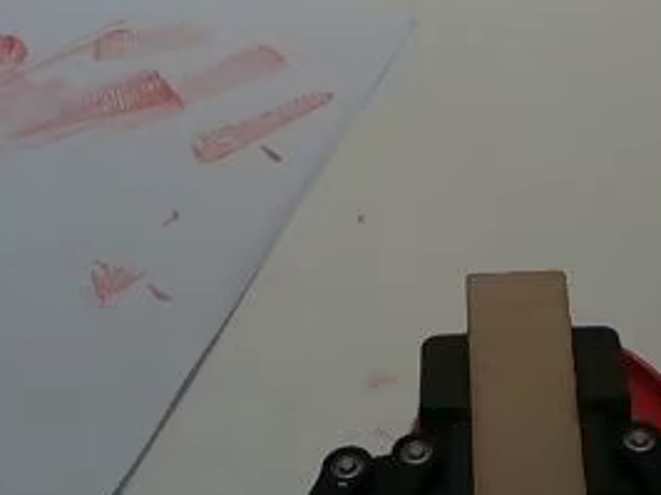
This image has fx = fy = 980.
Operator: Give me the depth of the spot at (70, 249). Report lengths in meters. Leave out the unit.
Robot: 0.263
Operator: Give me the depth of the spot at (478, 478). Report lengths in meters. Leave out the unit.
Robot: 0.148
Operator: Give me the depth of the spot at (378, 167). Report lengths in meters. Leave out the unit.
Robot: 0.271
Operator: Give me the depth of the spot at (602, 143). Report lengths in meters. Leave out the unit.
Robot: 0.270
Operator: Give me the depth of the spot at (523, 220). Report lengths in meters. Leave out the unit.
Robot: 0.260
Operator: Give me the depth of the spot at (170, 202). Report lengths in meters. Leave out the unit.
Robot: 0.268
